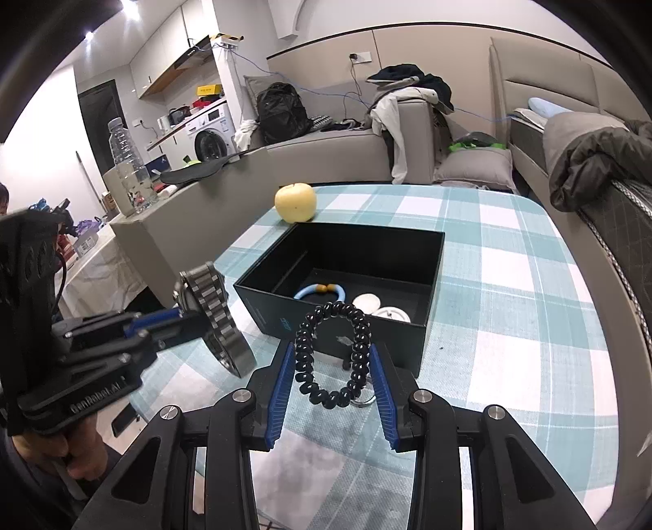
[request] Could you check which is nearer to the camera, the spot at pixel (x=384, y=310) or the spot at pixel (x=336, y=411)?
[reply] spot at pixel (x=336, y=411)
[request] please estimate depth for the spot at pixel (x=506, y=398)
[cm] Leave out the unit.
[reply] 15.8
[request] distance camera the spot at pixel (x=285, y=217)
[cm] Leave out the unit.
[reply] 43.2
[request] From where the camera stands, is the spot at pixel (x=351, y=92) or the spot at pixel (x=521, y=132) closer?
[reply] spot at pixel (x=521, y=132)
